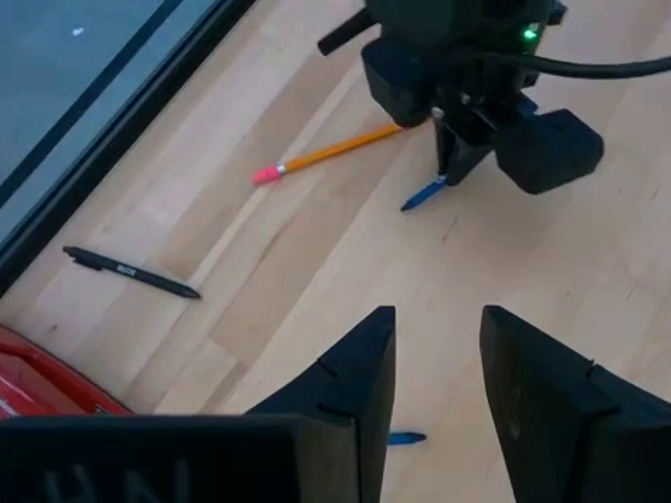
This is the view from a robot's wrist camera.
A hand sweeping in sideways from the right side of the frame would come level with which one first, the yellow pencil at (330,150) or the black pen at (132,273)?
the yellow pencil
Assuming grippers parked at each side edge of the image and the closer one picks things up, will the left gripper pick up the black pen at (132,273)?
yes
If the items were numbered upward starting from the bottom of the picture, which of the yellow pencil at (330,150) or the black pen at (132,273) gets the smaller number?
the black pen
